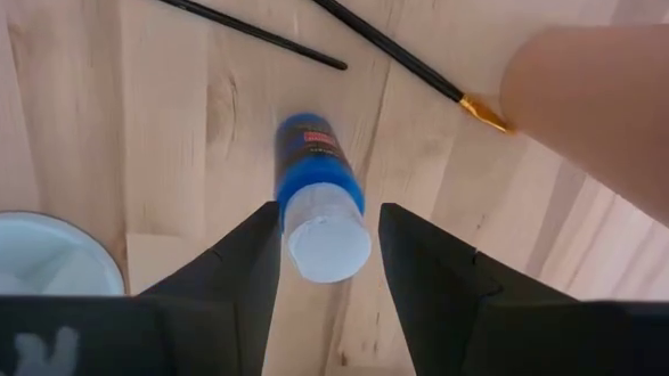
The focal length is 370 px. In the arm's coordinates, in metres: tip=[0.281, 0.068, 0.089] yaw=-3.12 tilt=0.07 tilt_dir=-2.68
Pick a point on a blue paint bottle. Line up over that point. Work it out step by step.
Blue paint bottle: at (321, 188)
Spot straight below the gripper: (336, 235)
Offset right in the image ≈ -0.004 m
Offset up in the image ≈ 0.012 m
Image right, in the arm's axes = (cos(yaw), sin(yaw)) = (cos(-3.12), sin(-3.12)) = (-1.000, -0.022)
Image up, in the arm's axes = (-sin(yaw), cos(yaw)) = (0.022, -1.000)
Move = offset right * image right + offset up * image up = -0.004 * (-1.000, -0.022) + 0.012 * (0.022, -1.000) = (0.004, -0.012) m
Target = tip + move = (0.281, 0.068) + (0.004, -0.012) = (0.285, 0.056) m
Distance to move = sqrt(0.004^2 + (-0.012)^2) = 0.013 m
Lined up to begin with (within 0.02 m)? 0.013 < 0.02, so yes
